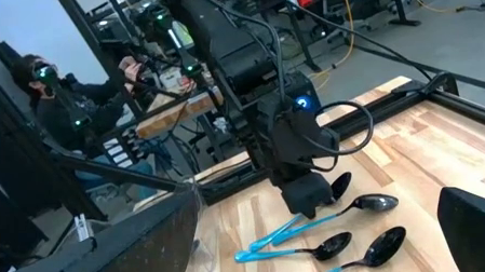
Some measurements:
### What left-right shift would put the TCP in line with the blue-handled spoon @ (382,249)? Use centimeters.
The off-center distance of the blue-handled spoon @ (382,249) from the gripper centerline is 10.1 centimeters right.

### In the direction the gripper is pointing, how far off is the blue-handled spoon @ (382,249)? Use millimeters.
The along-axis distance from the fingertips to the blue-handled spoon @ (382,249) works out to 266 millimeters.

